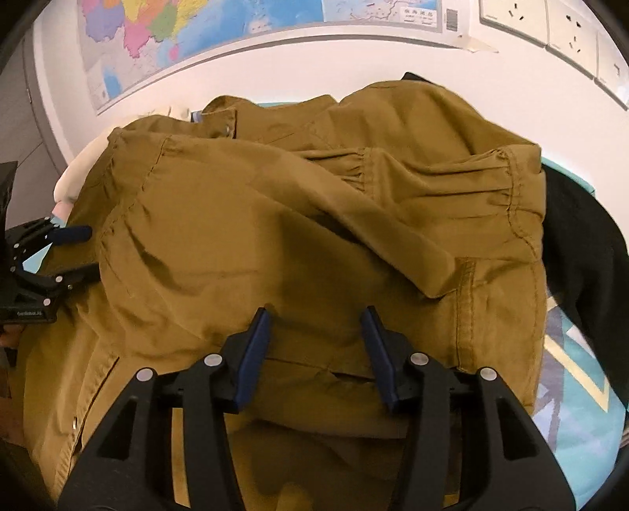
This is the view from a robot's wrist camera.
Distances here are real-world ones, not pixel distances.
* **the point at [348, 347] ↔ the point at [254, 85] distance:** 36.2 cm
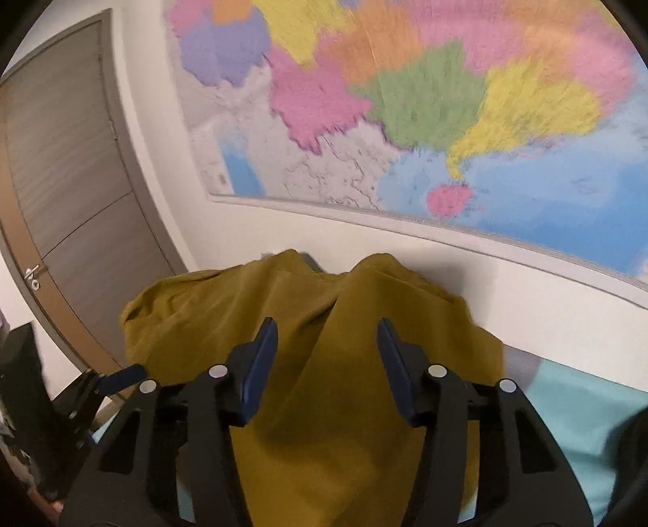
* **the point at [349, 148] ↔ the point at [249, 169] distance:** 19.9 cm
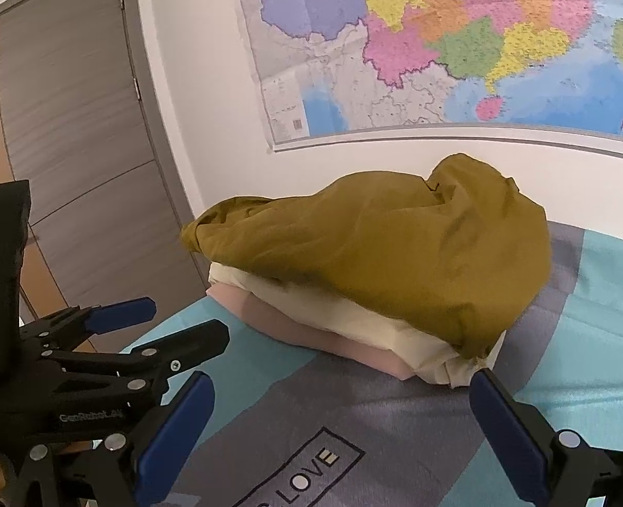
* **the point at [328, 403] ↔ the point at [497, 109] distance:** 36.4 cm
